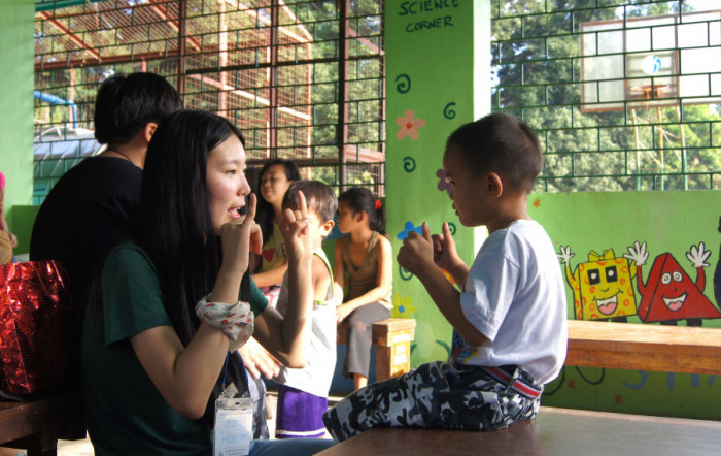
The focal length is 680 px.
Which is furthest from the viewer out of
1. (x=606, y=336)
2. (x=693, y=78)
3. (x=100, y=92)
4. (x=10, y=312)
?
(x=693, y=78)

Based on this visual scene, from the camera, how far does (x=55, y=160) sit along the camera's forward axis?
22.7 feet

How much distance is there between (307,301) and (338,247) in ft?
10.6

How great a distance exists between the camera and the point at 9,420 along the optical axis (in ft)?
4.69

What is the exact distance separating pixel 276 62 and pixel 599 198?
3087 mm

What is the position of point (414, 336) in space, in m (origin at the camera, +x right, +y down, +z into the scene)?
(0.38, 0.77, 4.78)

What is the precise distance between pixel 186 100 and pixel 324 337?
4.51m

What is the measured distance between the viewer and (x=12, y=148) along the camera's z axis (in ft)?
21.9

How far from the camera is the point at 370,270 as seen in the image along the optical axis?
15.8 ft

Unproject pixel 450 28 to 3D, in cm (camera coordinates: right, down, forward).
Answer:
(62, -138, 467)

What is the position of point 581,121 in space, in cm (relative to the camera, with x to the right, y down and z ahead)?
(310, -150, 951)

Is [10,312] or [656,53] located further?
[656,53]

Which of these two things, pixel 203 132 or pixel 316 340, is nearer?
pixel 203 132

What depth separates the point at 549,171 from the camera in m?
4.81

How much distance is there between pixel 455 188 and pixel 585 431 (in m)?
0.66

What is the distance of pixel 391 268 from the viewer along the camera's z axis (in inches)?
191

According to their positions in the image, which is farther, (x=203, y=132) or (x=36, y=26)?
(x=36, y=26)

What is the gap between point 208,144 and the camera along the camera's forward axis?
1.48 meters

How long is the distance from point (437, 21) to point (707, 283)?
2452 millimetres

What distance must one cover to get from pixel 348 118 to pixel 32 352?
4.32m

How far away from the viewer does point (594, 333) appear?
383 centimetres

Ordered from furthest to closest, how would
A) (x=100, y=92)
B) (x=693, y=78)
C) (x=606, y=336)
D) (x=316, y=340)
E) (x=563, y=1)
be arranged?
1. (x=563, y=1)
2. (x=693, y=78)
3. (x=606, y=336)
4. (x=316, y=340)
5. (x=100, y=92)

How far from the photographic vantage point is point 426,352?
473 centimetres
